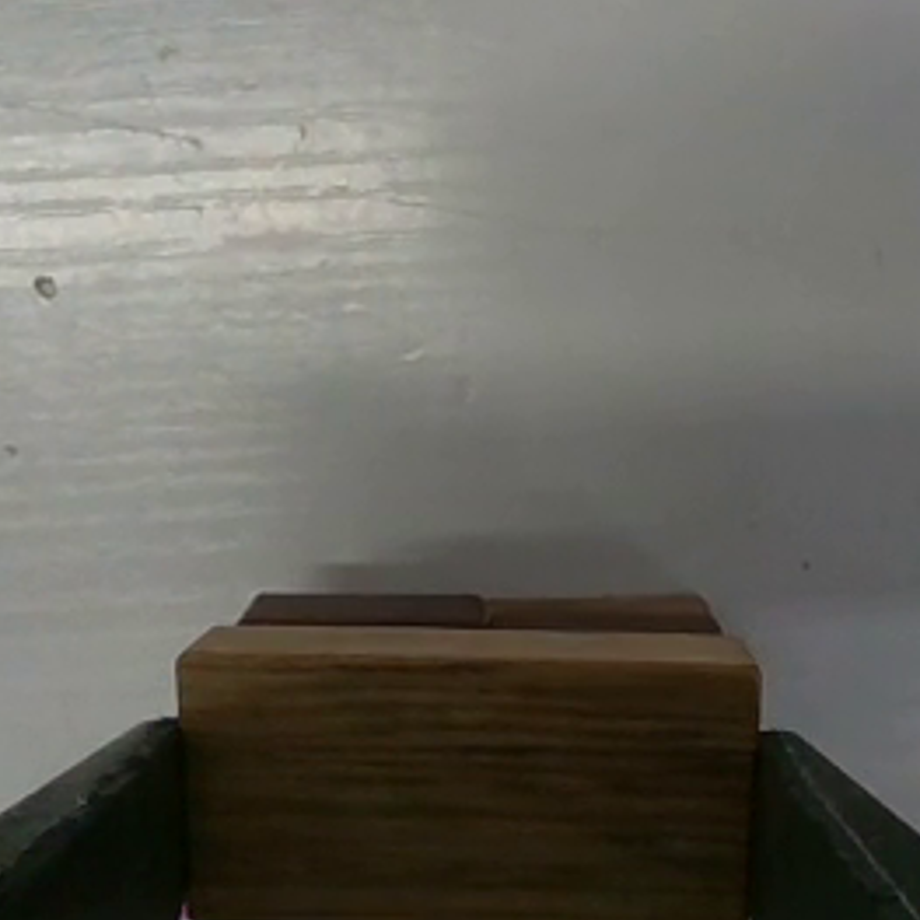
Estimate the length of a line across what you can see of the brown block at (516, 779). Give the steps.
Real span ~ 5.7 cm
Opposite edges: (191, 771), (750, 786)
Span in pixels = sqrt((750 - 191)**2 + (786 - 771)**2) = 559 px
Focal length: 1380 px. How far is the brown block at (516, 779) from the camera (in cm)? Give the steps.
Distance = focal length * real span / span in pixels = 1380 * 5.7 / 559 = 14.1 cm
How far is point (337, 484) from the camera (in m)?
0.19
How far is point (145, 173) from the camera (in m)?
0.18
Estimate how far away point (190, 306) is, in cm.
18.4
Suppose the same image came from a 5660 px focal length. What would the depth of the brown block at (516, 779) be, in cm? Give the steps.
Distance = focal length * real span / span in pixels = 5660 * 5.7 / 559 = 57.7 cm
